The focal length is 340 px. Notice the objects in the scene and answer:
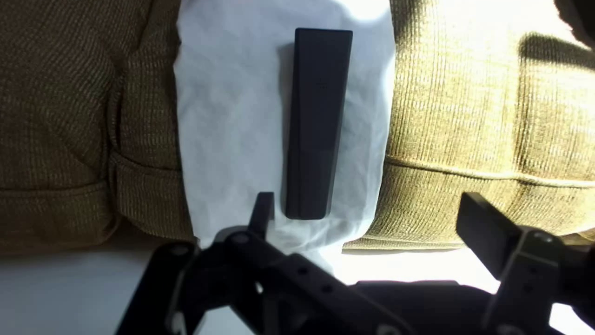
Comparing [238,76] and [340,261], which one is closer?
[238,76]

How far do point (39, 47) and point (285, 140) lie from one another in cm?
22.3

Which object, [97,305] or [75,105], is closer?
[75,105]

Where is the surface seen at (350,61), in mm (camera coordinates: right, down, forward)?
(43, -92, 294)

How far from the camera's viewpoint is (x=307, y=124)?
28.8 cm

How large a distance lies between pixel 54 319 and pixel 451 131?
0.432 metres

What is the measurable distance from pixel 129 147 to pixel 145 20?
167mm

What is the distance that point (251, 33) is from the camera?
286mm

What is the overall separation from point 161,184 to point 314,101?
0.510 ft

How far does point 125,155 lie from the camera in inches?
12.19

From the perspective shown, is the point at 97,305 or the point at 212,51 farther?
the point at 97,305

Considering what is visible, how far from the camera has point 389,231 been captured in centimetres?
35.4

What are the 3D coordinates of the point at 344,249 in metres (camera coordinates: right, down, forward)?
(0.052, 0.094, 0.399)

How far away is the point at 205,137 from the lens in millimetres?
292

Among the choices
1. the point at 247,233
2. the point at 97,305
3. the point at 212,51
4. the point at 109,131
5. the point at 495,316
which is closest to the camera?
the point at 495,316

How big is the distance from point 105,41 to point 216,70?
137mm

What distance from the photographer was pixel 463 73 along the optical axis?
1.023 ft

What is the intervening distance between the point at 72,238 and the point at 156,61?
0.193 meters

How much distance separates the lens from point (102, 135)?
0.306m

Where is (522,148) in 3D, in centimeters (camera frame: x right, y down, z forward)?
(21.6, -2.0, 33.2)

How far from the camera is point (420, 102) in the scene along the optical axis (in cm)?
31.2

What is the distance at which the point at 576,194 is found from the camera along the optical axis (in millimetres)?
345

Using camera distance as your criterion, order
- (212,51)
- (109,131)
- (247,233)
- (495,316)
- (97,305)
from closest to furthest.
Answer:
(495,316), (247,233), (212,51), (109,131), (97,305)
